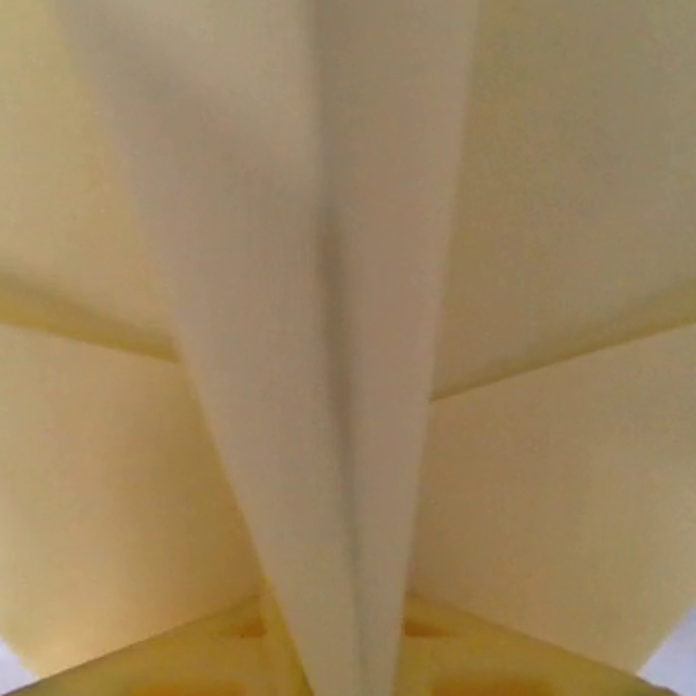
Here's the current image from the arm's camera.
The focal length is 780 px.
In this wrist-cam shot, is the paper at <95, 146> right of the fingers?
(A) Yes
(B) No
(B) No
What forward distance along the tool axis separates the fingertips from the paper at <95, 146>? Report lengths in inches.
0.4 inches
